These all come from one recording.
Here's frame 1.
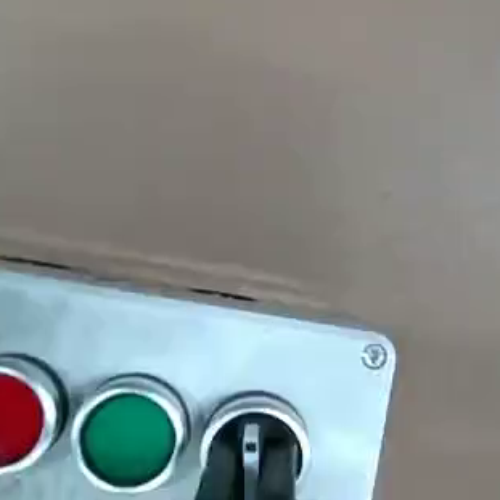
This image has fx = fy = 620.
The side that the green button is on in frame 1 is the left.
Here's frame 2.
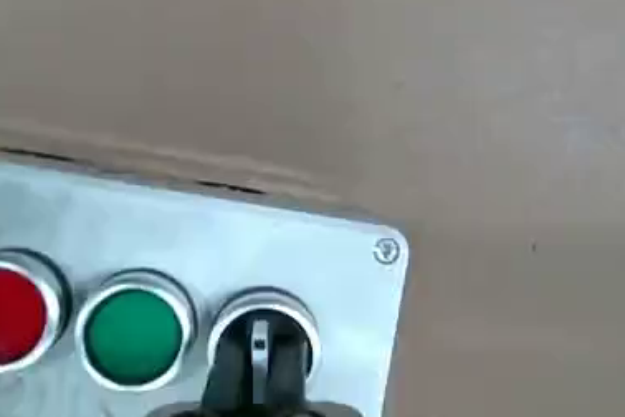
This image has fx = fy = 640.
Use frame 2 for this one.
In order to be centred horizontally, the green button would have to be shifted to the right.
